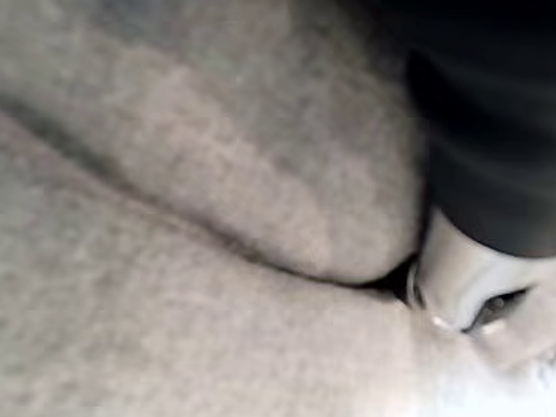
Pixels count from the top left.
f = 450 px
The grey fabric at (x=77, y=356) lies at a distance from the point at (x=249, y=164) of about 3.8 centimeters.
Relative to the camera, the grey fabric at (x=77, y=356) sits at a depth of 7.2 centimeters.
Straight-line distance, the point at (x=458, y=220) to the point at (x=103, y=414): 6.1 centimeters.
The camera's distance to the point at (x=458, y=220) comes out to 7.2 centimeters.
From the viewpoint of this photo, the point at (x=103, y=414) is 7.0 centimeters away.
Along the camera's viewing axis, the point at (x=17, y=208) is 8.2 centimeters out.
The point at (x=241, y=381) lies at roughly 7.6 centimeters from the camera.
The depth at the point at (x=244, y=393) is 7.6 centimeters.
